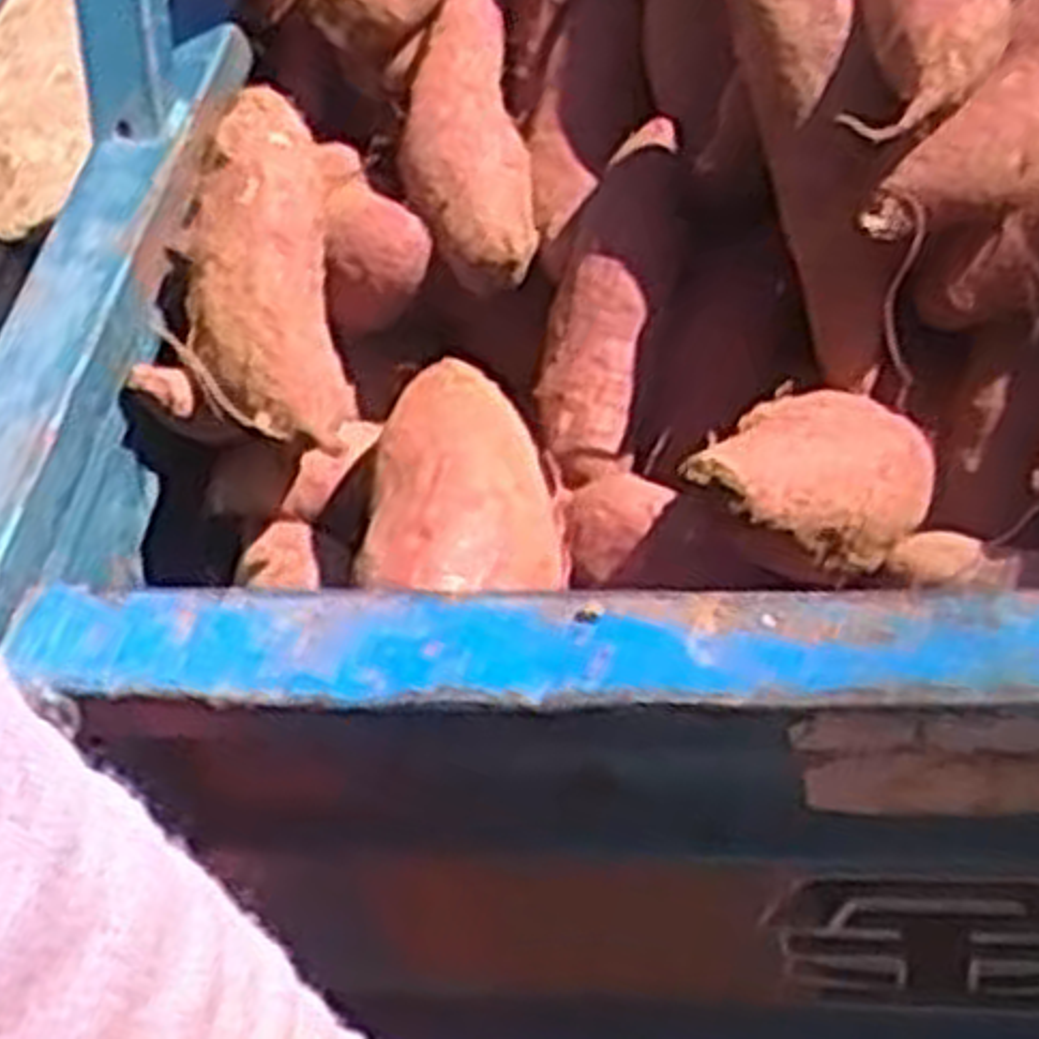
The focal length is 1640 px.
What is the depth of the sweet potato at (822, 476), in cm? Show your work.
Edge pixels: (746, 412), (885, 561)
Real span ≈ 6.6 cm
Span in pixels = √((885 − 746)² + (561 − 412)²) = 204 px
Distance = focal length × real span ÷ span in pixels = 1640 × 6.6 ÷ 204 = 53.1 cm
